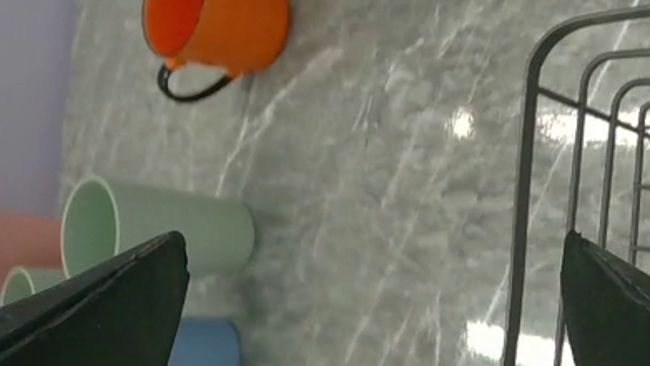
where is the orange mug @ (211, 12) relative to the pale green cup @ (93, 217) in camera left/right, up/down, forward/back terms?
A. left 9.9 centimeters / up 15.2 centimeters / back 2.7 centimeters
B. left 9.9 centimeters / down 15.2 centimeters / back 2.7 centimeters
C. right 9.9 centimeters / up 15.2 centimeters / back 2.7 centimeters
D. right 9.9 centimeters / down 15.2 centimeters / back 2.7 centimeters

C.

gripper goes 30 centimeters forward, fingertips past the blue cup @ (205, 355)?
A. No
B. Yes

B.

Which way across the photo must the blue cup @ (205, 355) be dragged so that it reaches the pale green cup @ (93, 217)? Select right or left.
A. left
B. right

A.

In the image, should the blue cup @ (205, 355) move up or down to reach the pale green cup @ (93, 217)?
A. up
B. down

A.

